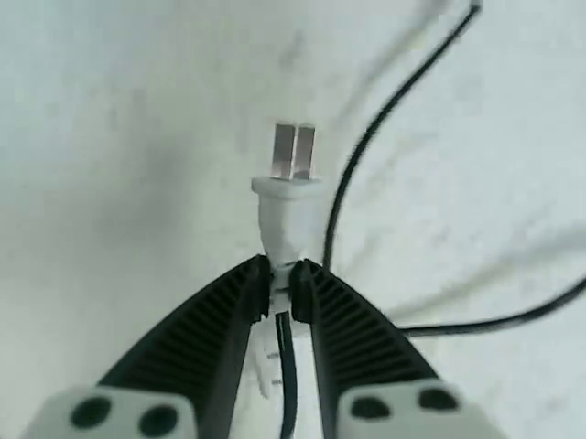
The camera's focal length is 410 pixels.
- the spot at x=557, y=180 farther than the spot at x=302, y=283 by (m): 0.061
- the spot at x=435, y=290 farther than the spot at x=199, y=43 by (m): 0.025
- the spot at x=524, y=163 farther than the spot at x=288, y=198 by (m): 0.055
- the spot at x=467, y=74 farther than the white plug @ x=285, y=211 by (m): 0.044
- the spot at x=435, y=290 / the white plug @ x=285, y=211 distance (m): 0.099
